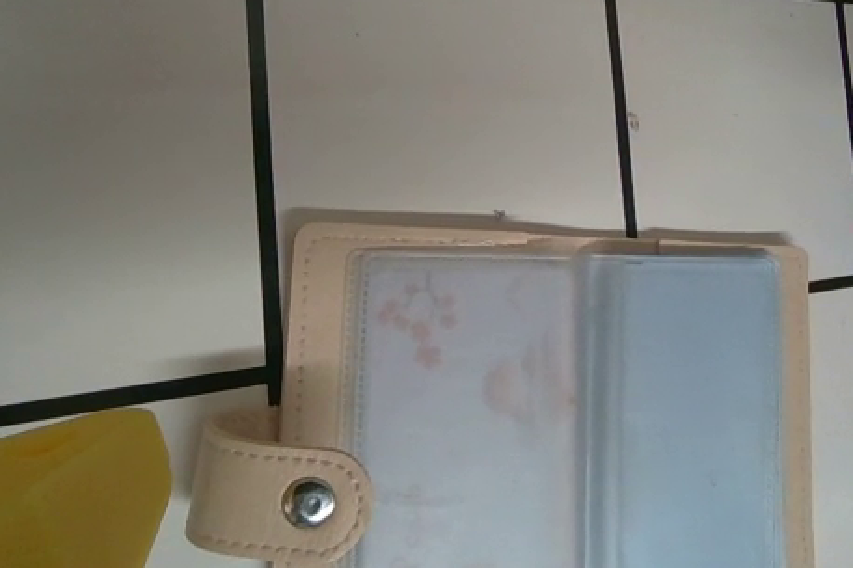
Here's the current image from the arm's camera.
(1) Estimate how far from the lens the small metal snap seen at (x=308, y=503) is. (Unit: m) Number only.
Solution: 0.151
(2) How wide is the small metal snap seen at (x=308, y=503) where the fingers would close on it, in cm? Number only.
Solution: 1.1
